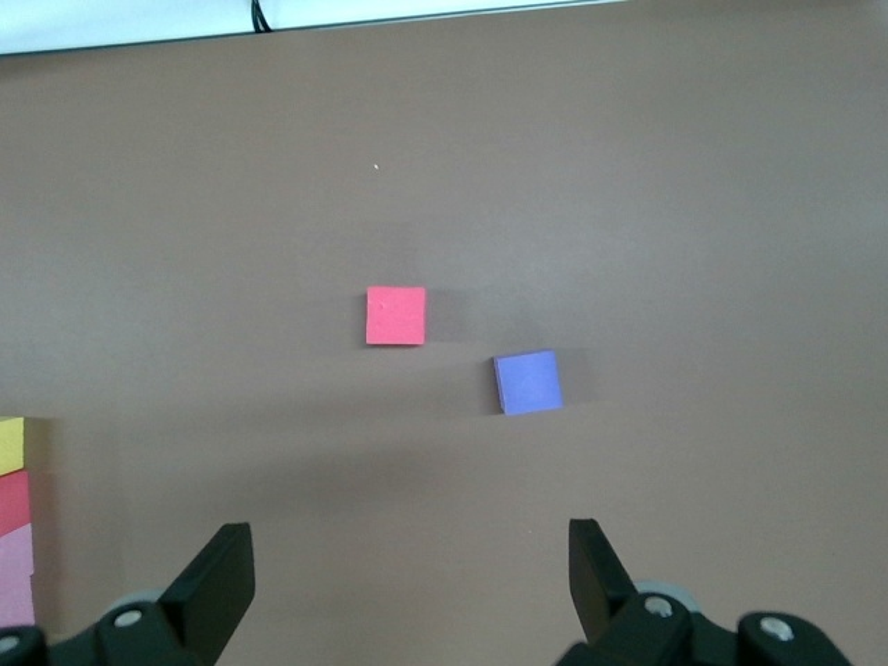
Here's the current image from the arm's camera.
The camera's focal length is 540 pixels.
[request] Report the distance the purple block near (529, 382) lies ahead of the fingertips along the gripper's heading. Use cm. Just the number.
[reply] 38.7
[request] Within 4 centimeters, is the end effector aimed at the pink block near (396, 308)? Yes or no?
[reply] no
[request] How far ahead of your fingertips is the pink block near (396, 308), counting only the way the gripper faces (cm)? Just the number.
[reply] 39.8
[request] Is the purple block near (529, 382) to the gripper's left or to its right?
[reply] right
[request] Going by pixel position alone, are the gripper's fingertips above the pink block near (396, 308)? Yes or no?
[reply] no
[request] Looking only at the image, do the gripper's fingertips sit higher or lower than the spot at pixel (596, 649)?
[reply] higher
